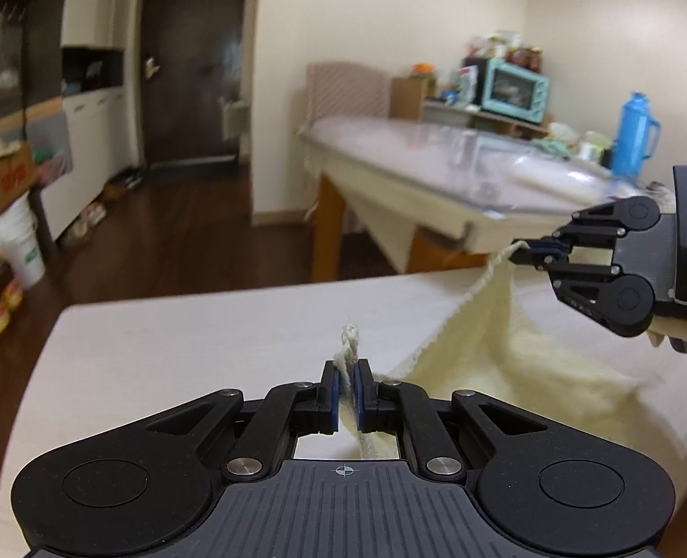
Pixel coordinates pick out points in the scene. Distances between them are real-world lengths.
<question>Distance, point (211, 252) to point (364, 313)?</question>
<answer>1.5 m</answer>
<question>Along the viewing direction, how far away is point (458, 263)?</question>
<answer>0.4 m</answer>
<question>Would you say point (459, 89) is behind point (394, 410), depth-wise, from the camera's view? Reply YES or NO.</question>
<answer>YES</answer>
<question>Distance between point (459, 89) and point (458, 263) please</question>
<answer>1.6 m</answer>
